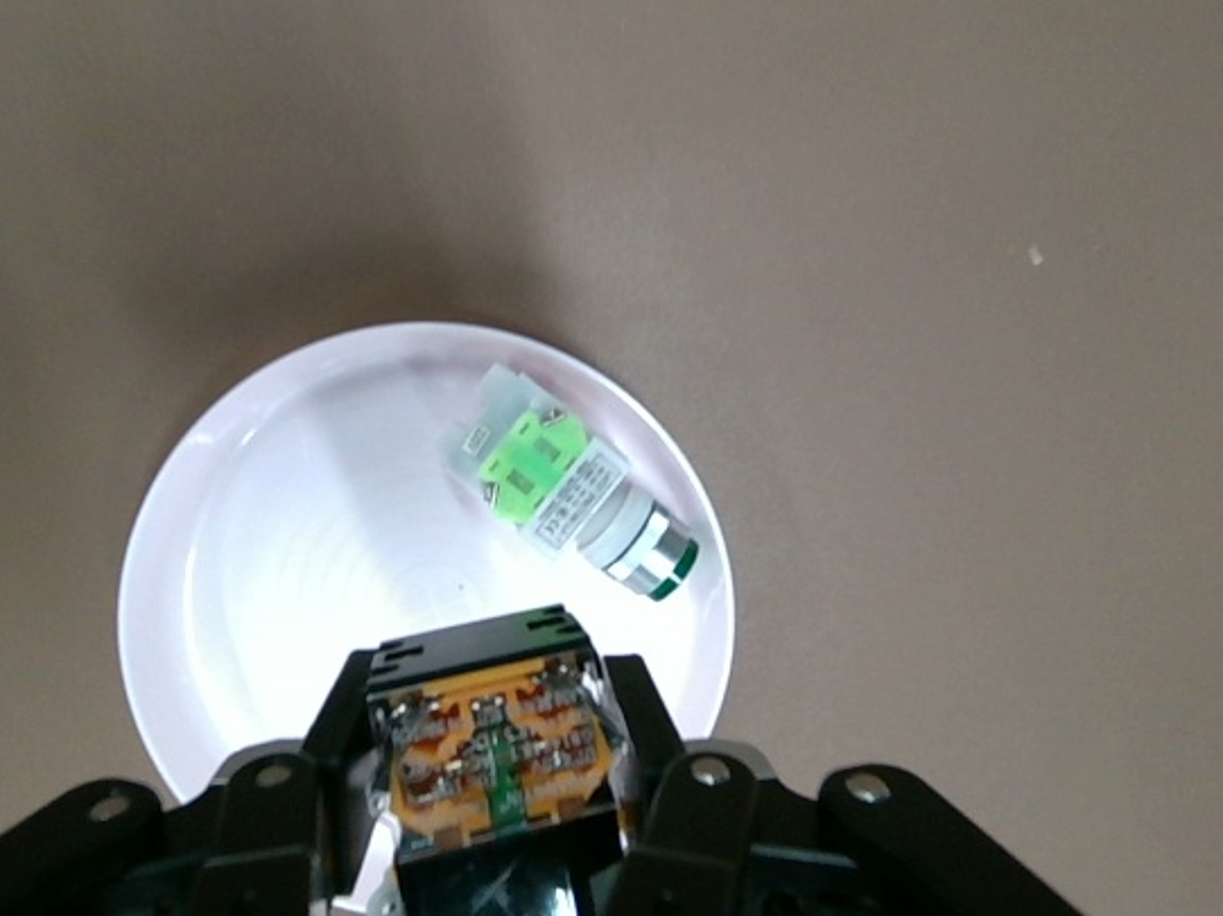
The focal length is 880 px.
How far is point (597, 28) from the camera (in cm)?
27.0
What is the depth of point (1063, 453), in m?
0.289
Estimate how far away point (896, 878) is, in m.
0.093
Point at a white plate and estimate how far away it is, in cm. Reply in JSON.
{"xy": [304, 532], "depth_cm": 27.2}
